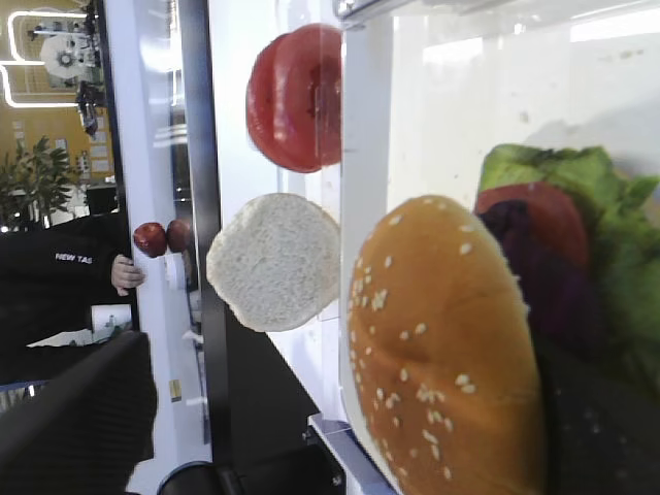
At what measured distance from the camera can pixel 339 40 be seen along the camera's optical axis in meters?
0.283

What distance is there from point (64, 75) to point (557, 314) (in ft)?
19.857

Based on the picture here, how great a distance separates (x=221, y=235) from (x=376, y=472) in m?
0.280

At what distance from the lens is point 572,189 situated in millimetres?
143

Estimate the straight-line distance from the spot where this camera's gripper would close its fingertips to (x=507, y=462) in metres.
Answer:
0.042

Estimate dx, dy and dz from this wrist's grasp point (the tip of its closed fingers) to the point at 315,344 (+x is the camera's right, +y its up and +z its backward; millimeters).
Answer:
(-15, -62, -305)

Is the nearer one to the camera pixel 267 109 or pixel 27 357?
pixel 267 109

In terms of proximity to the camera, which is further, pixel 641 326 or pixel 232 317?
pixel 232 317

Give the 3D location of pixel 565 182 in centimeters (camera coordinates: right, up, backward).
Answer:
(6.6, 1.4, -14.5)

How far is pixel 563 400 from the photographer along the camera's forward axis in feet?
0.312

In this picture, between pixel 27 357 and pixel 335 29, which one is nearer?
pixel 335 29

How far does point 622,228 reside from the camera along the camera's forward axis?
132mm

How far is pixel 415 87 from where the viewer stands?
24.4cm

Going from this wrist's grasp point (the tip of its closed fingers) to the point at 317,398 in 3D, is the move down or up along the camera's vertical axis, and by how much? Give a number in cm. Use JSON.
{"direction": "down", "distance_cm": 10.9}

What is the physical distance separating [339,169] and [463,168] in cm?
8.8

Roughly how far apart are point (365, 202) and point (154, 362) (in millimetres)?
1504

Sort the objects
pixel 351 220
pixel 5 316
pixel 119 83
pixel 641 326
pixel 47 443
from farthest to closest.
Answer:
pixel 5 316, pixel 119 83, pixel 351 220, pixel 641 326, pixel 47 443

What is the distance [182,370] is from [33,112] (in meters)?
4.710

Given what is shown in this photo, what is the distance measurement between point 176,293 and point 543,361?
5.088 ft

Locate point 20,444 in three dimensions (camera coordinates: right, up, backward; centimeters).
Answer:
(-4.5, -3.0, -7.2)

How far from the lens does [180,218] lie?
1178 mm

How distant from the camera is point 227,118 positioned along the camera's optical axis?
0.629 metres

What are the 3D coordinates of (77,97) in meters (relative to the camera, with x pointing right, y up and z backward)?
(-2.411, 1.274, -4.803)

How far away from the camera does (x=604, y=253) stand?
0.135 m

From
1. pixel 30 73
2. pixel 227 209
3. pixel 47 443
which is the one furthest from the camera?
pixel 30 73

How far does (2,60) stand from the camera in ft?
16.635

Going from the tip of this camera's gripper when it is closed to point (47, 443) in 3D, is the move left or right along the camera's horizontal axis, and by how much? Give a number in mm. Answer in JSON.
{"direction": "left", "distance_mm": 43}
